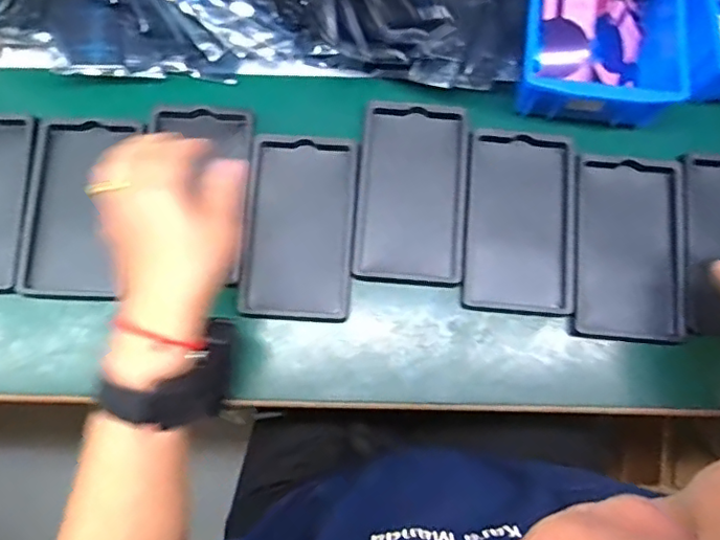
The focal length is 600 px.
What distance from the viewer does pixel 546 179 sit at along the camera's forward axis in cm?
53.6

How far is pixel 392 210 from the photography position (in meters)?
0.530

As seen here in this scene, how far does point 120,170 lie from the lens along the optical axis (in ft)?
1.359

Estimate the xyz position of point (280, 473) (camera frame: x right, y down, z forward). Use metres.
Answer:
(-0.079, 0.202, 0.600)

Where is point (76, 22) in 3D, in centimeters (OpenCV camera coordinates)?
(-25.4, -22.2, 54.1)

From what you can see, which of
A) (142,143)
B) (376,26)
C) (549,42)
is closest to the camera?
(142,143)

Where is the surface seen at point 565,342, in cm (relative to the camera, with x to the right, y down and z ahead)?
(17.2, 6.1, 50.6)

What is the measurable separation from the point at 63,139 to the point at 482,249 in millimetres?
391

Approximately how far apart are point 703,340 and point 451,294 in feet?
0.694

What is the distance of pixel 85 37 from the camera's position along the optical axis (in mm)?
545

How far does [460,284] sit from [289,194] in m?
0.170

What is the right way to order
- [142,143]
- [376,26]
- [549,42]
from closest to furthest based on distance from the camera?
1. [142,143]
2. [376,26]
3. [549,42]

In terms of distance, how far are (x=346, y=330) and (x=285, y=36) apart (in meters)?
0.268

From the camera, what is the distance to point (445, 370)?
509mm

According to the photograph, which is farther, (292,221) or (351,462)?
(351,462)

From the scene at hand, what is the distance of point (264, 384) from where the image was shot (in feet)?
1.697

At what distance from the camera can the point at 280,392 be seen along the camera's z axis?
1.696 ft

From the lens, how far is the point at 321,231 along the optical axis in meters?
0.529

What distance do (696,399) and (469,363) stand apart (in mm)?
190

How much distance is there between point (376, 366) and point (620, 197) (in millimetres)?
261

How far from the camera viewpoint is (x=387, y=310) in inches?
20.27

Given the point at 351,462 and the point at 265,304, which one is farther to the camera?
the point at 351,462
